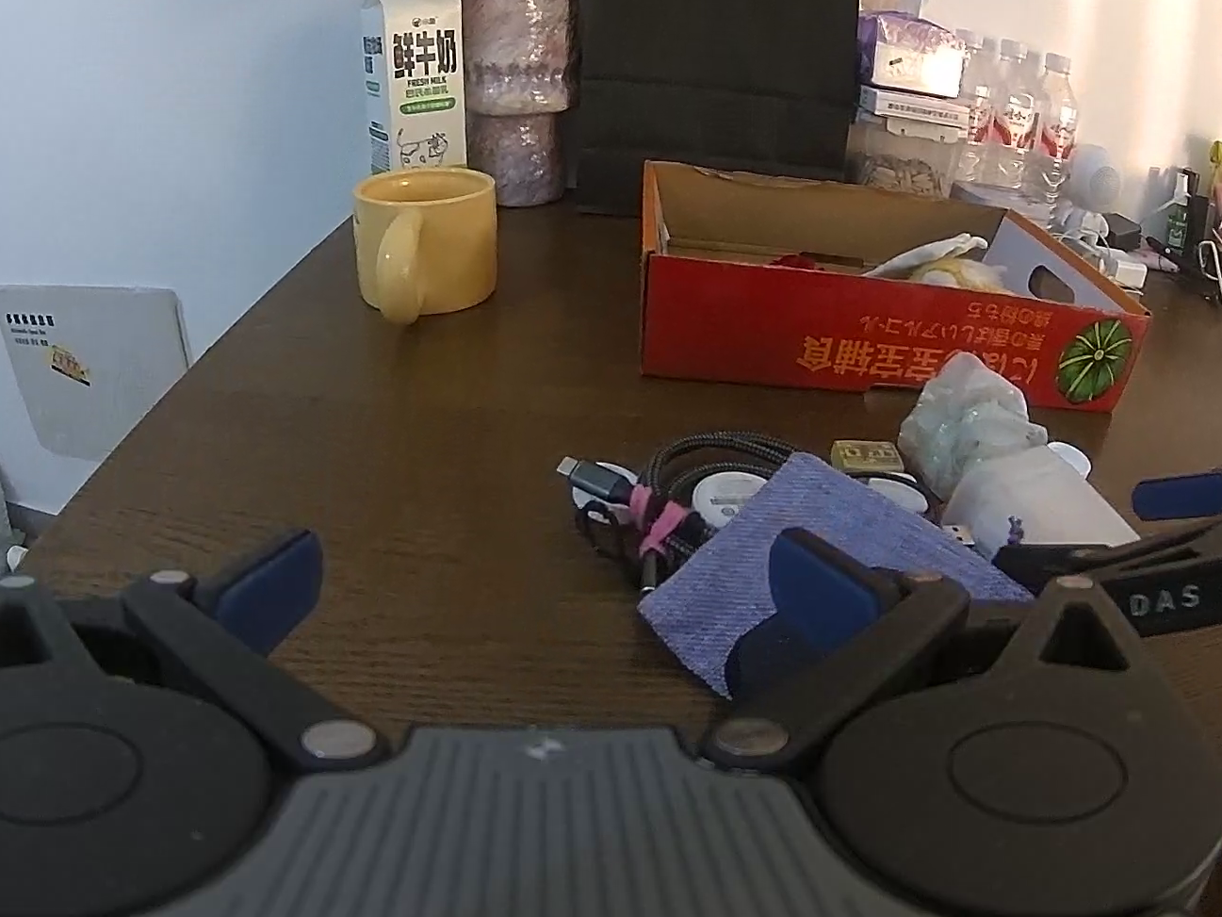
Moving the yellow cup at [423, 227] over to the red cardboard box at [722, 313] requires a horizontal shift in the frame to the right.
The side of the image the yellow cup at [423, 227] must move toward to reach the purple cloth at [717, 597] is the right.
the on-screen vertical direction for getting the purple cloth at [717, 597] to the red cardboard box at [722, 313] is up
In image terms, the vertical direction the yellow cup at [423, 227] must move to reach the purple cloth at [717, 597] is down.
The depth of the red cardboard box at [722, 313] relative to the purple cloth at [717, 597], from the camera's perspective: farther.
